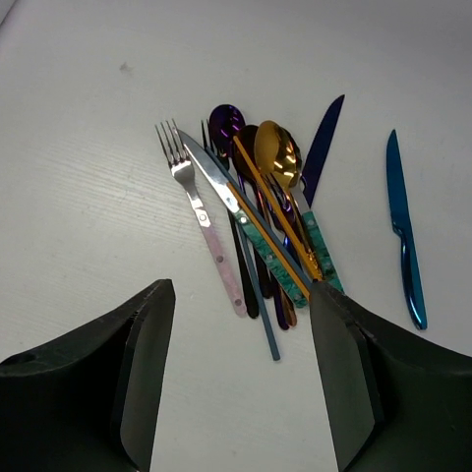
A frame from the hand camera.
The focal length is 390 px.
Input: Relative distance to fingertips: is the lighter blue knife near [402, 226] or the pink-handled fork near [199, 206] closer?
Output: the pink-handled fork
Input: For alignment with the dark blue knife near [324, 147], what lateral step should the arm take, in inches? Roughly is fine.
Output: right: 4 in
Input: Figure out the distance from the fingertips to the purple spoon near [226, 123]. Report lengths in inches. Roughly is fine.
Output: 11 in
Input: Are the gripper fingertips closer than 6 in to the teal-handled knife near [258, 236]? (Y/N)
Output: N
Input: left or right for the gold spoon near [278, 157]
Output: right
